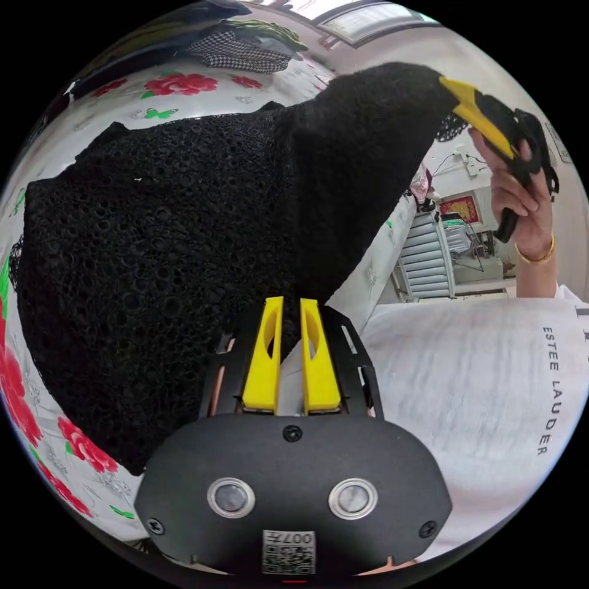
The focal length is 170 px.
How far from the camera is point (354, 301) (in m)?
0.277
